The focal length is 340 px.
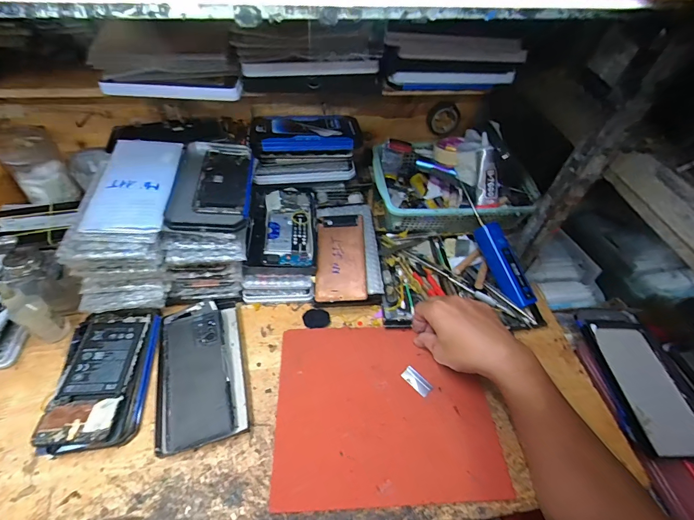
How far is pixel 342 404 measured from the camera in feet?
1.343

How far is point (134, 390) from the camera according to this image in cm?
39.8

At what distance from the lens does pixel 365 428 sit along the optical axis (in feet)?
1.291

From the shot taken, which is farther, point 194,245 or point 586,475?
point 194,245

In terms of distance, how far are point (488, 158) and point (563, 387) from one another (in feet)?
1.122

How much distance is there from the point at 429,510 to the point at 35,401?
0.458m

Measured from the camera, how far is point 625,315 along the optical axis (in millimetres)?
504

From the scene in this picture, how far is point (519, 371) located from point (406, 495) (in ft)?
0.575

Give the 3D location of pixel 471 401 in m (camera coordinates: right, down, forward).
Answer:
(0.151, 0.172, 0.416)

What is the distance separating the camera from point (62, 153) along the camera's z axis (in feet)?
1.823

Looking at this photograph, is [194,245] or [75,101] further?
[75,101]

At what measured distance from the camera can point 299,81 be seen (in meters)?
0.460

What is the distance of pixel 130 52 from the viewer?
41.6cm

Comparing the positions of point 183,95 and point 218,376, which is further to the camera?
point 183,95

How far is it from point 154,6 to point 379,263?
370 mm

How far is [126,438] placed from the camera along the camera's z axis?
373mm

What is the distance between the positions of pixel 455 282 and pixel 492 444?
21.6 cm

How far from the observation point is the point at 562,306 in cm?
62.2

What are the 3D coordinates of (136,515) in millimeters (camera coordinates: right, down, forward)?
(-208, 252, 337)

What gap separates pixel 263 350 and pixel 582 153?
450 mm

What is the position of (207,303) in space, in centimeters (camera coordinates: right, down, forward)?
(-19.4, 6.1, 47.4)

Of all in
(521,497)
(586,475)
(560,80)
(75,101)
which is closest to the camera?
(586,475)

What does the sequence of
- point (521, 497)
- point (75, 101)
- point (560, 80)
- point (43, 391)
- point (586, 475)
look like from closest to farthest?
point (586, 475), point (521, 497), point (43, 391), point (560, 80), point (75, 101)
